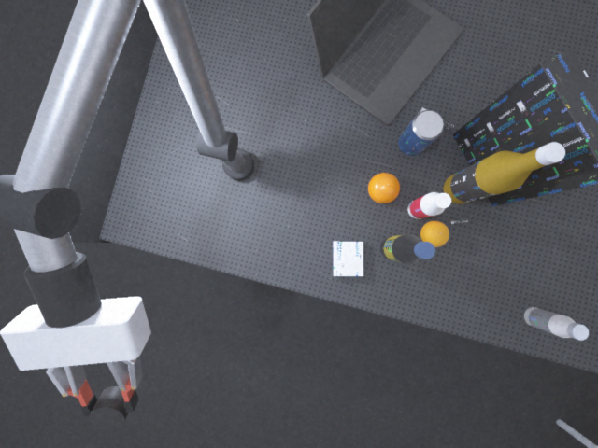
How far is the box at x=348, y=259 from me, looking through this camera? about 0.727m
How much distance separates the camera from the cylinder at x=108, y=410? about 0.435m
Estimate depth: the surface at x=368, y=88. about 0.765m
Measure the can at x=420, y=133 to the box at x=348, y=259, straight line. about 0.321m
